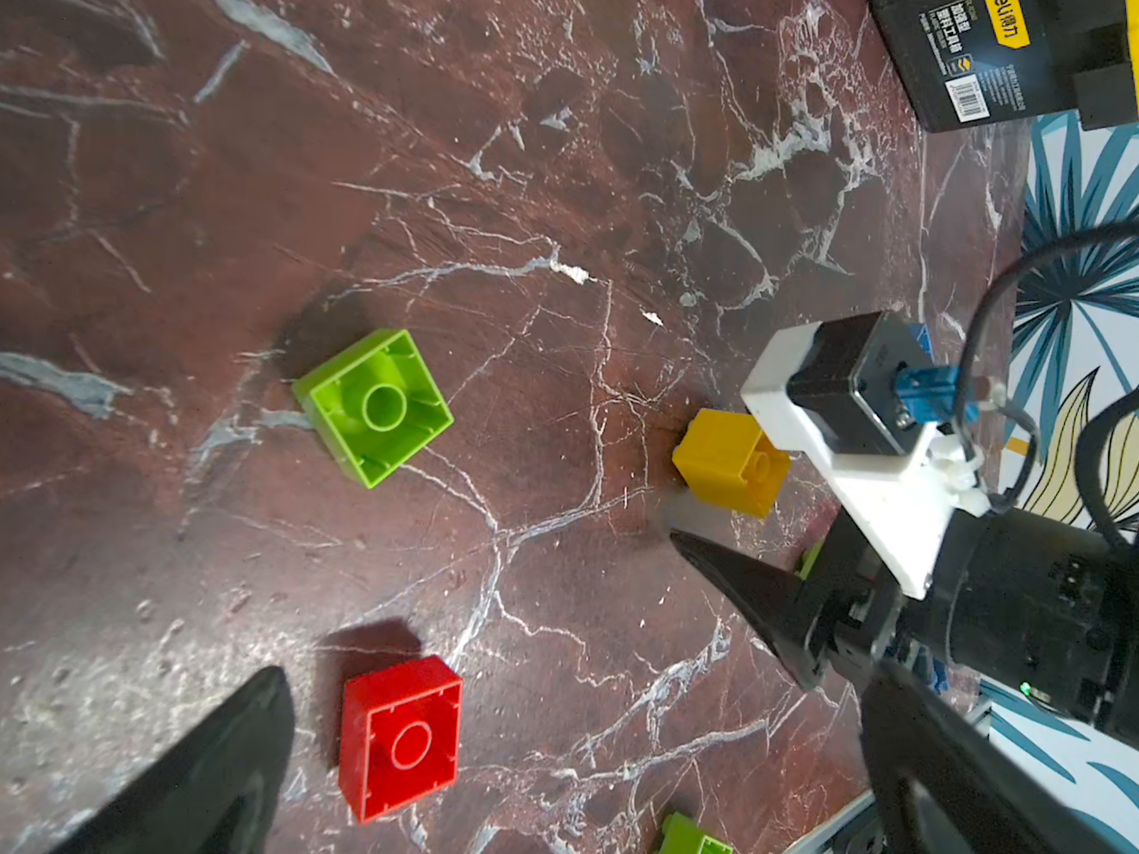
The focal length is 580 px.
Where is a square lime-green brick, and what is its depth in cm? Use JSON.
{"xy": [375, 402], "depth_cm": 17.3}
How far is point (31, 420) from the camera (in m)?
0.135
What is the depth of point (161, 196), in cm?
15.0
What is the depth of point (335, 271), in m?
0.180
